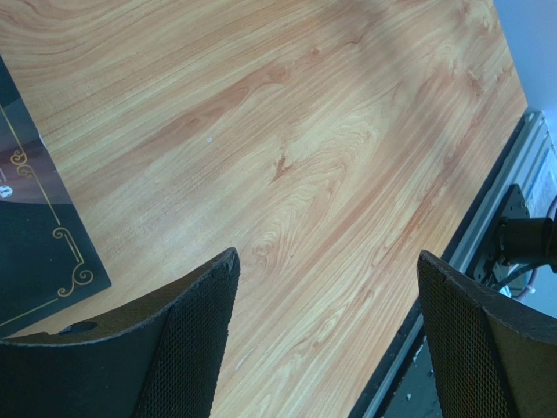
Give the horizontal offset in the image from the fingertips to the navy book. Tell me briefly. -> 0.144 m to the left or so.
